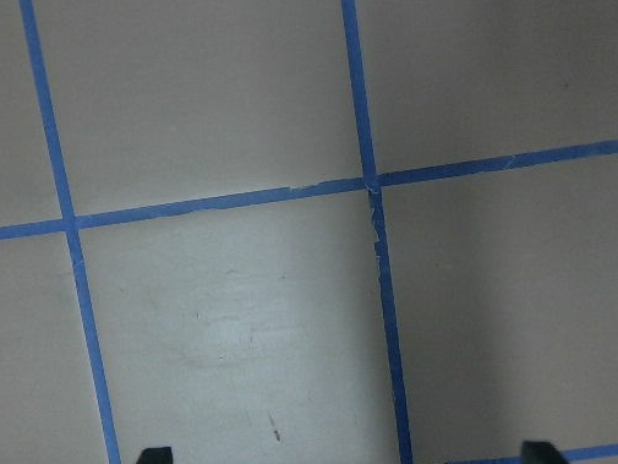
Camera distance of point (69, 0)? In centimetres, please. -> 43.1 centimetres, roughly.
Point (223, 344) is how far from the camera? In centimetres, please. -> 45.6 centimetres or so.
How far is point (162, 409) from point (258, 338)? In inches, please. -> Straight line: 4.0 inches.
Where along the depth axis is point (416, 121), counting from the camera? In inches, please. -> The camera is 17.0 inches from point (416, 121).
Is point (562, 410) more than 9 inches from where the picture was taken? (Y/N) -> Y
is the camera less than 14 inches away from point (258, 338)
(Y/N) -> N
